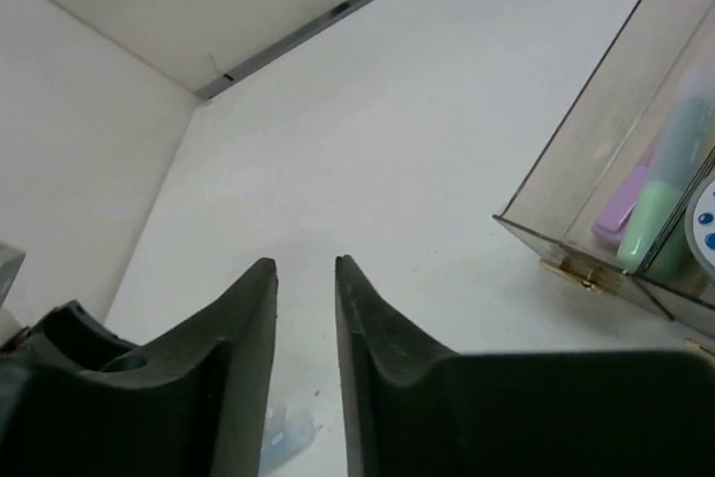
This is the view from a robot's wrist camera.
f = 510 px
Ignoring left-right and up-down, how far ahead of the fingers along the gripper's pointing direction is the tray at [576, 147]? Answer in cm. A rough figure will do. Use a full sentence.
Moving straight along its axis, the tool tip reaches the level of the tray at [576, 147] after 13 centimetres.

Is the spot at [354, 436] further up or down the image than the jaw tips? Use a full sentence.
The spot at [354, 436] is further down in the image.

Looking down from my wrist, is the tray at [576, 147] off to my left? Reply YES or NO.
NO

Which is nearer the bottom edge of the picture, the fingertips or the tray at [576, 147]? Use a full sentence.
The fingertips are closer to the bottom edge than the tray at [576, 147].

